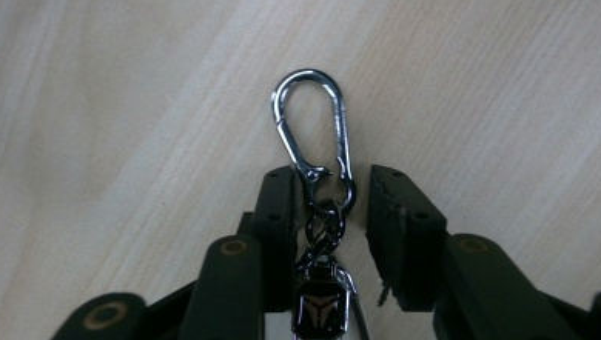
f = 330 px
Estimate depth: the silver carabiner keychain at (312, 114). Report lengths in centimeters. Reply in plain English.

Approximately 10.6 centimeters.

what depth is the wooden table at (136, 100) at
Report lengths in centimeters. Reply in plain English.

Depth: 10.7 centimeters.

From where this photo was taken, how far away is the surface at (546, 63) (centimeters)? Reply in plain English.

Close to 10.3 centimeters.

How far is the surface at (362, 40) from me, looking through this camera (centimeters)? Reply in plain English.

It's about 10.3 centimeters away.

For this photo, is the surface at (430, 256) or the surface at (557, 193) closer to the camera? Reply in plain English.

Pretty sure it's the surface at (430, 256).

